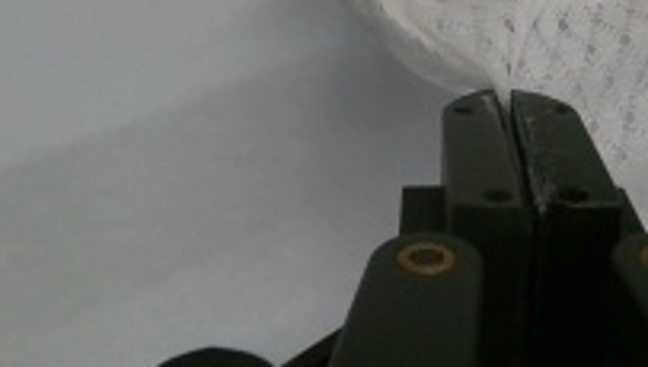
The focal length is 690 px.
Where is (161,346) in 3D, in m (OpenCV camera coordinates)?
(-0.031, 0.031, 0.143)

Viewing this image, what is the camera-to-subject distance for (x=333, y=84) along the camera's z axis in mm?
164

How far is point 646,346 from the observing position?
62 millimetres

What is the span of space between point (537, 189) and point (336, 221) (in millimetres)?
75

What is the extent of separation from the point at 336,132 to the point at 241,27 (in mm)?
33

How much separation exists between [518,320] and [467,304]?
0.061 ft

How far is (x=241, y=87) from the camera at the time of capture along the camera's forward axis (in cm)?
16.0

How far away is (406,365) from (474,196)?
2.8 cm

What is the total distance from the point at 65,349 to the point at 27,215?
0.090 feet

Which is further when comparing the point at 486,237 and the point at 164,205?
the point at 164,205

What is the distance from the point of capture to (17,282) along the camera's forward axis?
0.467 feet

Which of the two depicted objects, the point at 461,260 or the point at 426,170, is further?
the point at 426,170

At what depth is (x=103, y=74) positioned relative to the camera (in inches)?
6.09

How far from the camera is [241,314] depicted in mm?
147

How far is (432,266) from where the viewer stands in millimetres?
73

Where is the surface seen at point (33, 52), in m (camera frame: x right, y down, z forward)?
(-0.060, -0.028, 0.154)

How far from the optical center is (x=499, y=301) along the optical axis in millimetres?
81

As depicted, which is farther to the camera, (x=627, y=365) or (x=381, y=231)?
(x=381, y=231)

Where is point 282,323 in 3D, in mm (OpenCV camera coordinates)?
(-8, 29, 148)

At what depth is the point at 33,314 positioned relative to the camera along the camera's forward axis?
5.56 inches
